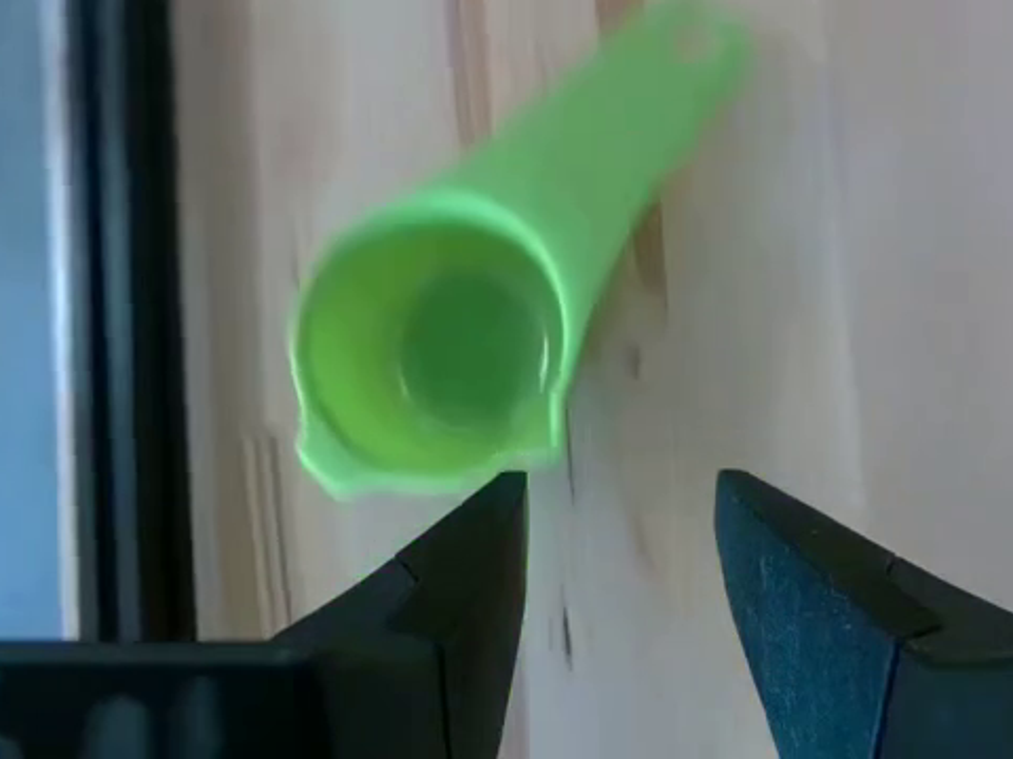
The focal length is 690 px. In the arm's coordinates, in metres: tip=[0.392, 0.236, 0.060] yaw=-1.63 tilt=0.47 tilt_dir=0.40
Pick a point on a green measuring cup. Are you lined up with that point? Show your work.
Green measuring cup: pixel (452, 292)
Spot straight below the gripper: (666, 478)
Gap right in the image ≈ -0.049 m
Gap up in the image ≈ 0.045 m
Image right, in the arm's axes = (cos(yaw), sin(yaw)) = (cos(-1.63), sin(-1.63)) = (-0.059, -0.998)
Image up, in the arm's axes = (-sin(yaw), cos(yaw)) = (0.998, -0.059)
Move = gap right * image right + gap up * image up = -0.049 * (-0.059, -0.998) + 0.045 * (0.998, -0.059) = (0.048, 0.046) m
Target = tip + move = (0.392, 0.236) + (0.048, 0.046) = (0.440, 0.282) m
Distance to move = sqrt(0.048^2 + 0.046^2) = 0.066 m
Lined up (within 0.02 m)? 0.066 >= 0.02, so no
